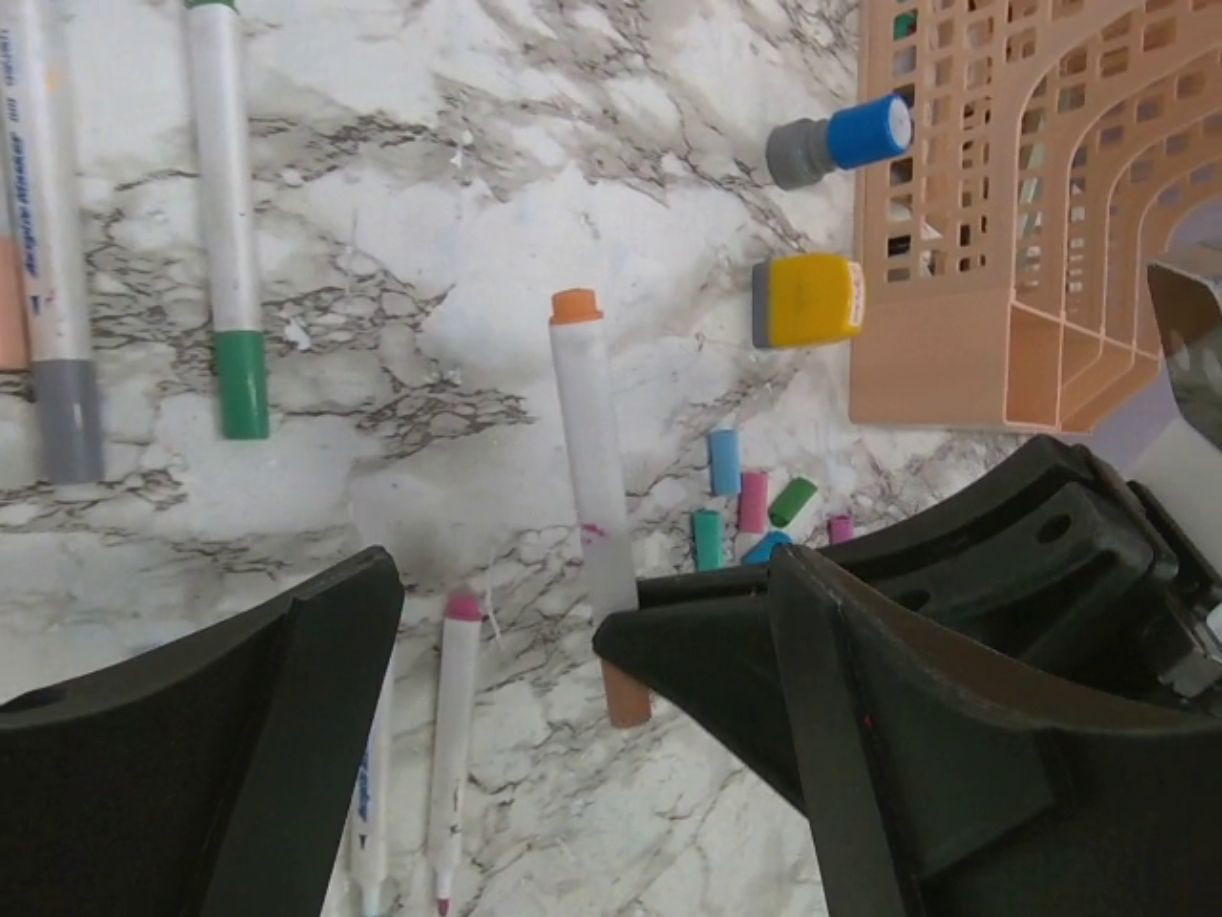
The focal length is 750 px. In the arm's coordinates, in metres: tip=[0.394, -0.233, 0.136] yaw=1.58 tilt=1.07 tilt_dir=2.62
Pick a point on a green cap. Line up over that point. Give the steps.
Green cap: pixel (239, 348)
Where the gripper would land: (335, 523)
Error right in the picture ≈ -0.032 m
Error up in the picture ≈ 0.051 m
Picture right, in the arm's axes = (cos(yaw), sin(yaw)) = (cos(1.58), sin(1.58)) = (-0.009, 1.000)
Picture up, in the arm's axes = (-sin(yaw), cos(yaw)) = (-1.000, -0.009)
Move = error right × picture right + error up × picture up = -0.032 × (-0.009, 1.000) + 0.051 × (-1.000, -0.009) = (-0.051, -0.032) m
Goal = tip + move = (0.394, -0.233) + (-0.051, -0.032) = (0.343, -0.265) m
Length of the move = √((-0.051)² + (-0.032)²) = 0.060 m
Lined up to begin with (within 0.02 m)? 0.060 ≥ 0.02, so no
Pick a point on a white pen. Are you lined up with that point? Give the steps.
White pen: pixel (461, 631)
Where the gripper would land: (335, 523)
Error right in the picture ≈ 0.040 m
Error up in the picture ≈ -0.039 m
Picture right, in the arm's axes = (cos(yaw), sin(yaw)) = (cos(1.58), sin(1.58)) = (-0.009, 1.000)
Picture up, in the arm's axes = (-sin(yaw), cos(yaw)) = (-1.000, -0.009)
Move = error right × picture right + error up × picture up = 0.040 × (-0.009, 1.000) + (-0.039) × (-1.000, -0.009) = (0.039, 0.040) m
Goal = tip + move = (0.394, -0.233) + (0.039, 0.040) = (0.433, -0.193) m
Length of the move = √(0.039² + 0.040²) = 0.056 m
Lined up (within 0.02 m)? 0.056 ≥ 0.02, so no
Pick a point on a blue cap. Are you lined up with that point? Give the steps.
Blue cap: pixel (871, 132)
Where the gripper would land: (335, 523)
Error right in the picture ≈ 0.225 m
Error up in the picture ≈ 0.169 m
Picture right, in the arm's axes = (cos(yaw), sin(yaw)) = (cos(1.58), sin(1.58)) = (-0.009, 1.000)
Picture up, in the arm's axes = (-sin(yaw), cos(yaw)) = (-1.000, -0.009)
Move = error right × picture right + error up × picture up = 0.225 × (-0.009, 1.000) + 0.169 × (-1.000, -0.009) = (-0.171, 0.223) m
Goal = tip + move = (0.394, -0.233) + (-0.171, 0.223) = (0.223, -0.010) m
Length of the move = √((-0.171)² + 0.223²) = 0.281 m
Lined up (within 0.02 m)? 0.281 ≥ 0.02, so no
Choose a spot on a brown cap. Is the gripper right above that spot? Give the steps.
Brown cap: pixel (575, 306)
Where the gripper would land: (335, 523)
Error right in the picture ≈ 0.016 m
Error up in the picture ≈ 0.056 m
Picture right, in the arm's axes = (cos(yaw), sin(yaw)) = (cos(1.58), sin(1.58)) = (-0.009, 1.000)
Picture up, in the arm's axes = (-sin(yaw), cos(yaw)) = (-1.000, -0.009)
Move = error right × picture right + error up × picture up = 0.016 × (-0.009, 1.000) + 0.056 × (-1.000, -0.009) = (-0.056, 0.015) m
Goal = tip + move = (0.394, -0.233) + (-0.056, 0.015) = (0.338, -0.218) m
Length of the move = √((-0.056)² + 0.015²) = 0.058 m
Lined up (within 0.02 m)? 0.058 ≥ 0.02, so no
